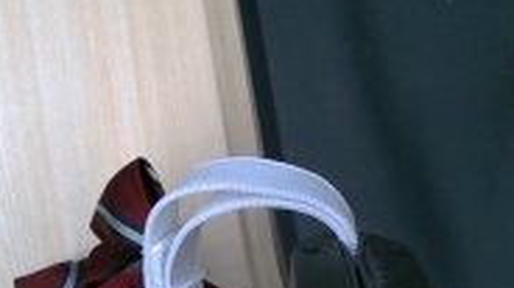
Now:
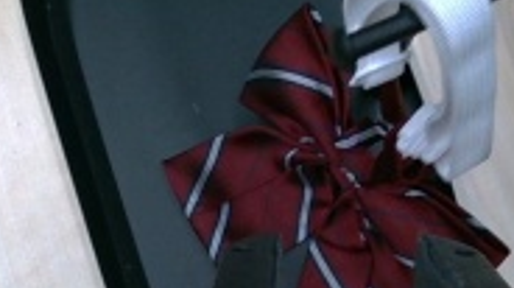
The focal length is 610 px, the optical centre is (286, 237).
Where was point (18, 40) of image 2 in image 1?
out of view
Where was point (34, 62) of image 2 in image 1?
out of view
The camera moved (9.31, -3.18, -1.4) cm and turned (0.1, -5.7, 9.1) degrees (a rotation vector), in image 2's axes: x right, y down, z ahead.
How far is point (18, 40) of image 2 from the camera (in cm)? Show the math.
In image 1: out of view, so can't triangulate
Estimated depth: about 29.5 cm
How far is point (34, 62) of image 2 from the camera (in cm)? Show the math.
In image 1: out of view, so can't triangulate
Estimated depth: about 29.4 cm
